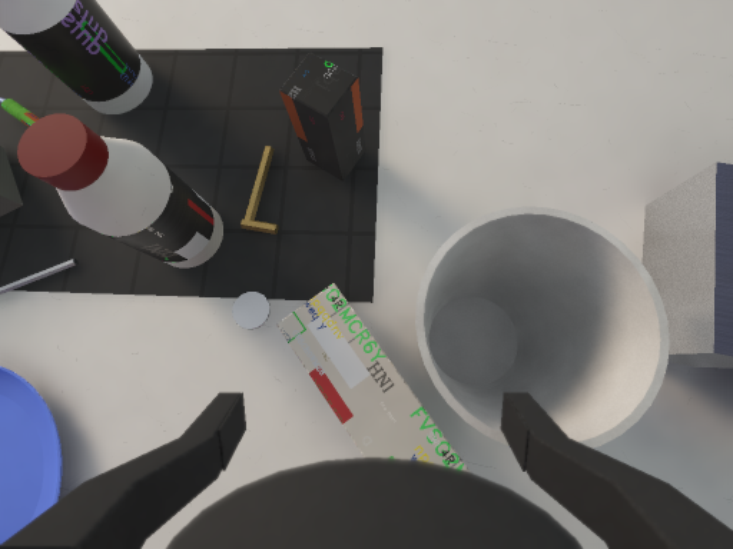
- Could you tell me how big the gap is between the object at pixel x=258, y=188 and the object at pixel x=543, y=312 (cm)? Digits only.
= 11.7
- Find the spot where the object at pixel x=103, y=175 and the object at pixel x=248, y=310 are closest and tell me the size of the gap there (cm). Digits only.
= 3.6
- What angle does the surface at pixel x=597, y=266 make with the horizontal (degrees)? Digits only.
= 83
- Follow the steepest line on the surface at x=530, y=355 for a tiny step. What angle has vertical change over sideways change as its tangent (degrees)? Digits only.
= 83
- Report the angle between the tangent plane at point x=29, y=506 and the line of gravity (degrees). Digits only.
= 89
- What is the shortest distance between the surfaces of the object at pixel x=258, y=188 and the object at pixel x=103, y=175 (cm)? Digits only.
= 1.4
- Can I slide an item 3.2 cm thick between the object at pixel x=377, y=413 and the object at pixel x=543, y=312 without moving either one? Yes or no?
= no
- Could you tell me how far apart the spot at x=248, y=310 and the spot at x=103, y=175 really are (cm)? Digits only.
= 11.4
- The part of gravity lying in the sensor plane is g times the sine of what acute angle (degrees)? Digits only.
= 14
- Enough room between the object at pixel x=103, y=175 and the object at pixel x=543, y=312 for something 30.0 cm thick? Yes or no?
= no
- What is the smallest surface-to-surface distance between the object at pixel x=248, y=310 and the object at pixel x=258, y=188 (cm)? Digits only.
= 4.2
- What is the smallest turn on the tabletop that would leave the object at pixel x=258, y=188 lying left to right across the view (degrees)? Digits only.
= 79
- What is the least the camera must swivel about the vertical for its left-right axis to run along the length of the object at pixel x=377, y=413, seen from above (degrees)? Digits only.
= 54
